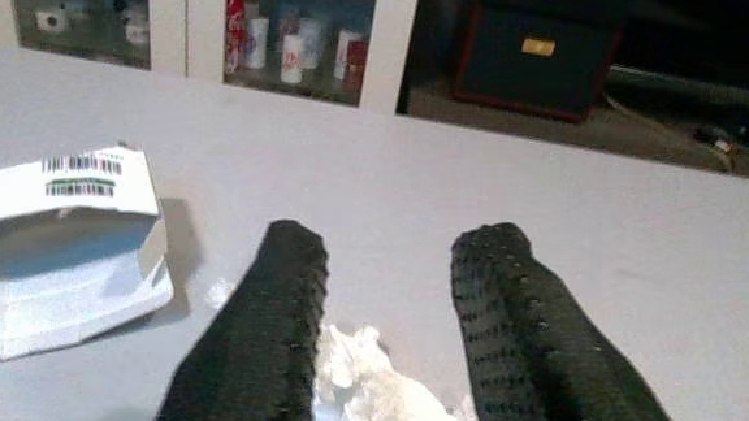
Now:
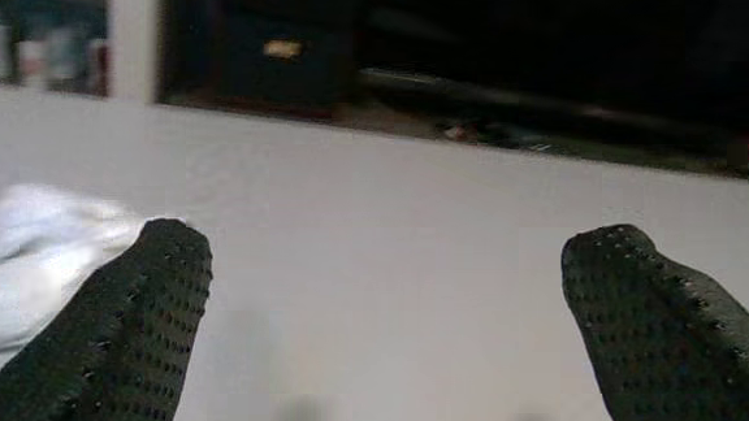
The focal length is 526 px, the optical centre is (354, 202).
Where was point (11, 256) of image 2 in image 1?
hidden
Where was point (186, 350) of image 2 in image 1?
on the gripper
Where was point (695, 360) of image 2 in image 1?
on the gripper
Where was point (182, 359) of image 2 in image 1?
on the gripper
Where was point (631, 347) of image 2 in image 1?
on the gripper
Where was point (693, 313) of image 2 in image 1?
on the gripper
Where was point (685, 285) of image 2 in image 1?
on the gripper
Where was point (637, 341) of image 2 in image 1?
on the gripper
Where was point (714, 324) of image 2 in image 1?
on the gripper
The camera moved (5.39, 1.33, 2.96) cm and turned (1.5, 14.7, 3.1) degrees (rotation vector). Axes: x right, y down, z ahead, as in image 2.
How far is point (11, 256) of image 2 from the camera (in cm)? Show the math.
Match in image 1: hidden, so can't triangulate
Depth ≈ 21.4 cm
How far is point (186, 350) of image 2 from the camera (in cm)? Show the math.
Match in image 1: it moves with the camera, so can't triangulate
Depth ≈ 8.9 cm
